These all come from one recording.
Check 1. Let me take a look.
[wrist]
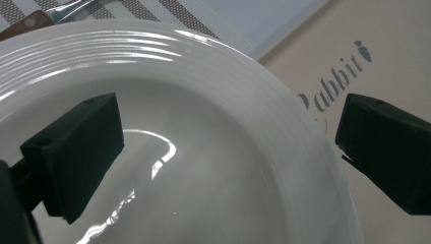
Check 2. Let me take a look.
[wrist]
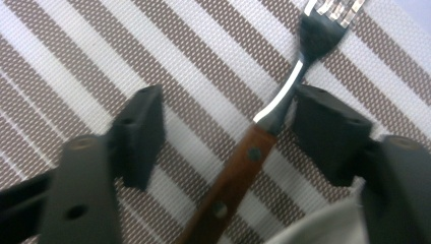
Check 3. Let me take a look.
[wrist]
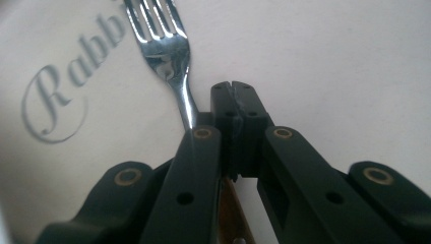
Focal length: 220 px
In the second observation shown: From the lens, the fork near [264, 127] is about 97 millimetres away.
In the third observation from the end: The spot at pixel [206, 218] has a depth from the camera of 118 millimetres.
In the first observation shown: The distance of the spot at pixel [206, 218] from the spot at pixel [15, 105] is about 110 millimetres.
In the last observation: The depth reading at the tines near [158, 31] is 111 millimetres.
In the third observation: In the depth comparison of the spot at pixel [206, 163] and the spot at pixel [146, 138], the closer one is the spot at pixel [206, 163].
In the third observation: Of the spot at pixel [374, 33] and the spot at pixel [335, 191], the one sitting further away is the spot at pixel [374, 33].
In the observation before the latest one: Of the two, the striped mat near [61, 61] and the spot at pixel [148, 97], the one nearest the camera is the spot at pixel [148, 97].
